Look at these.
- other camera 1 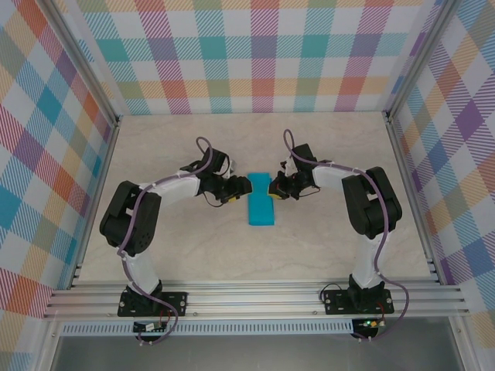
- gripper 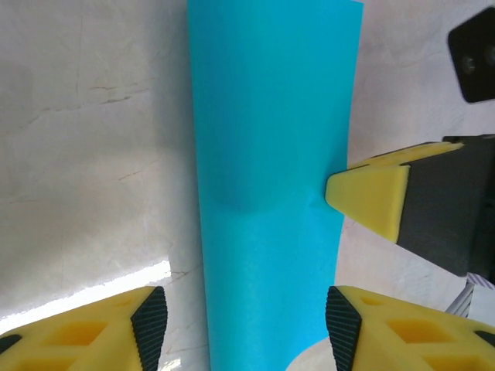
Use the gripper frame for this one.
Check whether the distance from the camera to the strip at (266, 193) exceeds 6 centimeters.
yes
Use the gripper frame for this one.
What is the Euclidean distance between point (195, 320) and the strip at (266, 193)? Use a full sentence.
Measured in 3D, the distance from point (195, 320) to the strip at (266, 193) is 7.5 centimeters.
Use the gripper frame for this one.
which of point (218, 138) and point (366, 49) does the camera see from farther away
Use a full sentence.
Ranking point (218, 138) and point (366, 49) by depth, the farther comes out as point (366, 49).
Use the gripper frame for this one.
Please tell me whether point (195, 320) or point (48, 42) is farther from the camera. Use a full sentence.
Of point (195, 320) and point (48, 42), the one with the larger depth is point (195, 320).
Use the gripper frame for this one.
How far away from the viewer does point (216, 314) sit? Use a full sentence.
Point (216, 314) sits 14.2 centimeters from the camera.
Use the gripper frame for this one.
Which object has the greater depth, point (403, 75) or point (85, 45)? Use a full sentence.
Out of point (403, 75) and point (85, 45), the one further from the camera is point (403, 75).
